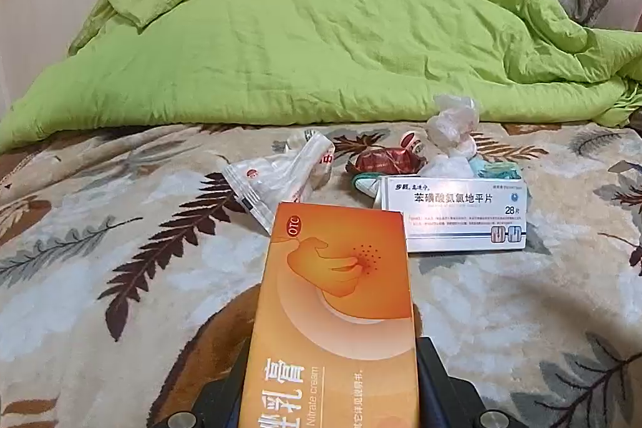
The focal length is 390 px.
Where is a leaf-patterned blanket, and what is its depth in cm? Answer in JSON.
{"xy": [60, 270], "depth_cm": 24.3}
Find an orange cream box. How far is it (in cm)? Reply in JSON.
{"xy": [334, 350], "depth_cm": 10.1}
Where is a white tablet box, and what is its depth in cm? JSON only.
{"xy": [456, 214], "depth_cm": 25.5}
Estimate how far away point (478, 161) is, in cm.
36.3
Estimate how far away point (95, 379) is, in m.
0.162
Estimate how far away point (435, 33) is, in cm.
58.6
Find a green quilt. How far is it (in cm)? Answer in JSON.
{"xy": [316, 33], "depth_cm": 54.7}
